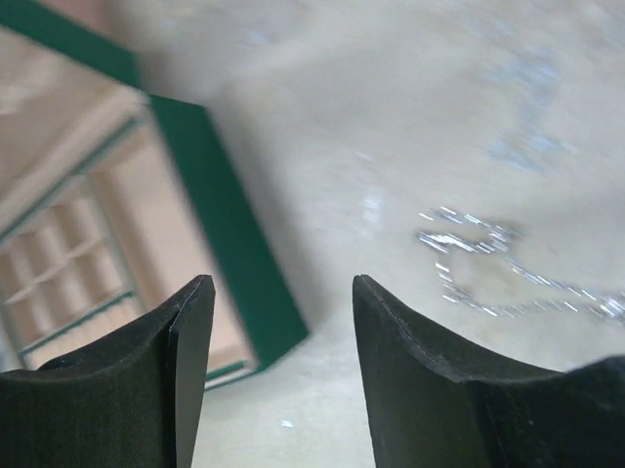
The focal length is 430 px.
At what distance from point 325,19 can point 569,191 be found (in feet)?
0.530

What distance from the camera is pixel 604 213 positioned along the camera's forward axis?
206 mm

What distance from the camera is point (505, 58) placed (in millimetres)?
215

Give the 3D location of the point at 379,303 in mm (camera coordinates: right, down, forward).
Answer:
(18, 19, 114)

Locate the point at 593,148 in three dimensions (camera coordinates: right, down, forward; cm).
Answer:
(13.0, -4.0, 20.5)

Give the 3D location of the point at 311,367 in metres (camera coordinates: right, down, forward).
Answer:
(-0.001, 0.088, 0.280)

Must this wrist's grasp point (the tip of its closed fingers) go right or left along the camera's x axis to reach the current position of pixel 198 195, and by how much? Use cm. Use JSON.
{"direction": "left", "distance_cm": 5.5}

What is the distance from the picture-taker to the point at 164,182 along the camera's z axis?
25.9 cm

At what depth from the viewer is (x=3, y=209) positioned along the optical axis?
12.19 inches

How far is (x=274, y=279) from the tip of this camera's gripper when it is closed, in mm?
121

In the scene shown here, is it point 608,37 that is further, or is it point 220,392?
point 220,392

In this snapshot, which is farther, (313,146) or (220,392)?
(220,392)

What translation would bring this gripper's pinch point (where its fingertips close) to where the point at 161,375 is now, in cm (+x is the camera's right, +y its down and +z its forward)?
(-2.0, 1.1, -6.5)

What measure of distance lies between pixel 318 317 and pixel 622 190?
0.566 ft

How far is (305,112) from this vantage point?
0.262 metres

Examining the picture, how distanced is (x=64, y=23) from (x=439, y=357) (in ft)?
0.760

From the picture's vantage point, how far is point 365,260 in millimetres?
256

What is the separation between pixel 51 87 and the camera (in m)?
0.226

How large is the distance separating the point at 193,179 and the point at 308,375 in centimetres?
14.8

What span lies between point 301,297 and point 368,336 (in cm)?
15.9

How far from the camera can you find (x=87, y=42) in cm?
21.4

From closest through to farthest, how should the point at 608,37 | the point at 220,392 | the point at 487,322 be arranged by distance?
the point at 608,37
the point at 487,322
the point at 220,392

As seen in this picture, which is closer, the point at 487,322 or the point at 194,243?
the point at 487,322

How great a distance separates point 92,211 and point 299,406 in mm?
196

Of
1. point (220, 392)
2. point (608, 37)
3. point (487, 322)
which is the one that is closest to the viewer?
point (608, 37)

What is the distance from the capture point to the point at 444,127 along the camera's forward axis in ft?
0.756

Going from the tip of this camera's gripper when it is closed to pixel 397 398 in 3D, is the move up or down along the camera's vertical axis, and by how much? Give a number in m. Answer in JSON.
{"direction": "down", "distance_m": 0.017}
